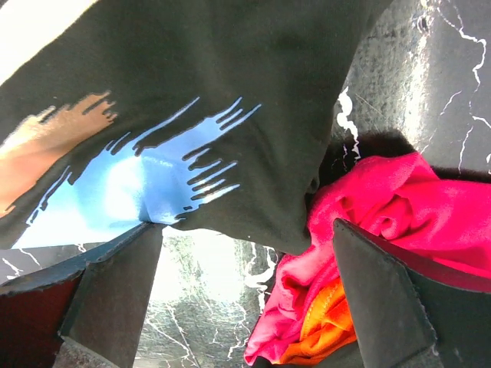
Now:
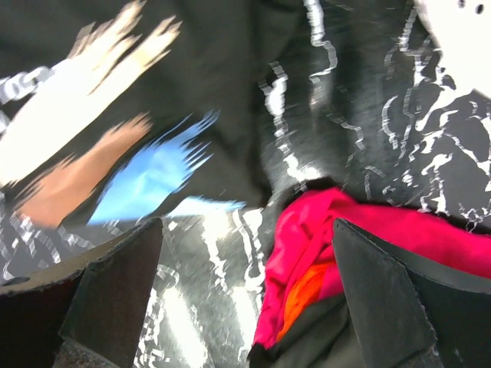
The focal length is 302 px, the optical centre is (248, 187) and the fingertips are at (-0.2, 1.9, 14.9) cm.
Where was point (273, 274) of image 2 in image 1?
[290, 275]
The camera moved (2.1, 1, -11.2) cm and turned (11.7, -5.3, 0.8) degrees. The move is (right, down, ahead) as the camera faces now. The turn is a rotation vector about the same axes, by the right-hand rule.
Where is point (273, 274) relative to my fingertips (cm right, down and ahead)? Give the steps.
Match in image 1: (290, 275)
Lens distortion: small
With the camera's turn undone = (290, 275) rotated by (-11.7, 5.3, -0.8) degrees = (326, 349)
Shift in y = 349 - 274 = 75 px
Pixels from centre = 349 - 187 = 162 px
Depth = (focal length * move down - pixels from centre * move ahead) / shift = (302 * 1 - 162 * (-11.2)) / 75 = (302 - (-1814.4)) / 75 = 2116.4 / 75 = 28.2 cm
Right of the camera = (x - centre x) * depth / focal length = (273 - 248) * 28.2 / 302 = 2.3 cm
Down from the camera = (y - centre y) * depth / focal length = (274 - 187) * 28.2 / 302 = 8.1 cm
From the fingertips = (right, down, depth) - fingertips = (2.3, 8.1, 28.2) - (-0.2, 1.9, 14.9) = (2.5, 6.2, 13.3) cm
Would the fingertips close on that exact spot? no
